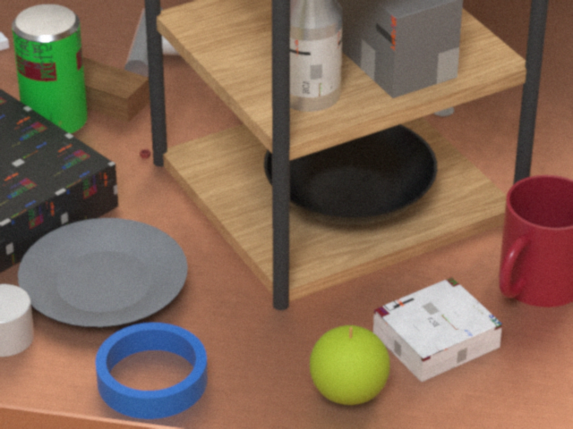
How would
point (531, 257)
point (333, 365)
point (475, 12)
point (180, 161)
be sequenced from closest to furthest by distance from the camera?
point (333, 365) < point (531, 257) < point (180, 161) < point (475, 12)

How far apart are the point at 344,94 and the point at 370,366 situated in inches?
9.81

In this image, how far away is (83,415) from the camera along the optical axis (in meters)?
1.515

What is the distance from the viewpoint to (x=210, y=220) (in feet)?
5.637

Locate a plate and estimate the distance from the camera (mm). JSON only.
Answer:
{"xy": [103, 272], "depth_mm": 1655}

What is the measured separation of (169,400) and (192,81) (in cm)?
49.8

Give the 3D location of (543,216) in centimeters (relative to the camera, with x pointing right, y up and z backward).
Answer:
(23.5, -0.2, -165.7)

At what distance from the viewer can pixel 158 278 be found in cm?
164.2

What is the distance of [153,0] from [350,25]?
0.633 ft

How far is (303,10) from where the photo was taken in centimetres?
150.8

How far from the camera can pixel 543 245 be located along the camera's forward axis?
158.1 cm

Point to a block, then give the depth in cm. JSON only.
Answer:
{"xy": [115, 90], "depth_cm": 183.9}

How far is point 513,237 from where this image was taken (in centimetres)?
159.8

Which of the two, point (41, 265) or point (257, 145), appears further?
point (257, 145)

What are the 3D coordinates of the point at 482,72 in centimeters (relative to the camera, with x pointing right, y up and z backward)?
(17.3, 12.6, -160.9)

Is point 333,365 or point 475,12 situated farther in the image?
point 475,12

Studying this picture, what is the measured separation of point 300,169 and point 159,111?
0.146 meters

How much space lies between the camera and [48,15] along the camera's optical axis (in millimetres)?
1778

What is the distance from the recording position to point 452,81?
1.598m
